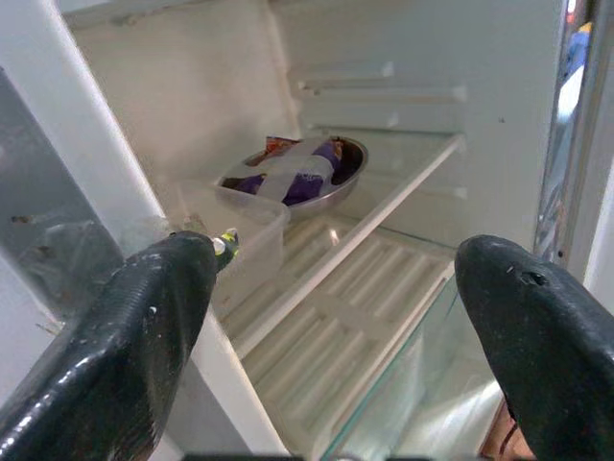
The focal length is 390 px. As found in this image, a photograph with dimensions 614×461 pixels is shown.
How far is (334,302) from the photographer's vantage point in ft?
1.618

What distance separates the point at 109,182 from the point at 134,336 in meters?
0.043

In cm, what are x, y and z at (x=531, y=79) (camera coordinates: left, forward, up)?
(-21.5, 38.0, 14.6)

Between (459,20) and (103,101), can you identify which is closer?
(103,101)

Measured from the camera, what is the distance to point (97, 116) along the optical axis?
0.086m

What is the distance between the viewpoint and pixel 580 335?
0.061m

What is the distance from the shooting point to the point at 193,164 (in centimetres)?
49.0

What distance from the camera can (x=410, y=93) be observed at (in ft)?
1.518

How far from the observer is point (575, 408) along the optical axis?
0.063 m

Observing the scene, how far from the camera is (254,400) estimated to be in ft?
0.464

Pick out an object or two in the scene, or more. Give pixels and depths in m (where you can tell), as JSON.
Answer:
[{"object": "metal bowl", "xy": [296, 173], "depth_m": 0.394}, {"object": "clear plastic tub", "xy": [240, 216]}]

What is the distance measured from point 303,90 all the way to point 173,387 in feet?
1.752

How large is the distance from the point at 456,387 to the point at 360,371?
291mm

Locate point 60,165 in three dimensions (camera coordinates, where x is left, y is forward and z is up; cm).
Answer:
(5.3, 8.3, 1.3)

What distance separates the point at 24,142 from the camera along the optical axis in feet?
0.267

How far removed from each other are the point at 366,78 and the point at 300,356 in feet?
1.130

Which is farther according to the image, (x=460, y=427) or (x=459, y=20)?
(x=460, y=427)

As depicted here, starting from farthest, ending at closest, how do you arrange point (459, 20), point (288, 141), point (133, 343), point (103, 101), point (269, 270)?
point (288, 141)
point (459, 20)
point (269, 270)
point (103, 101)
point (133, 343)
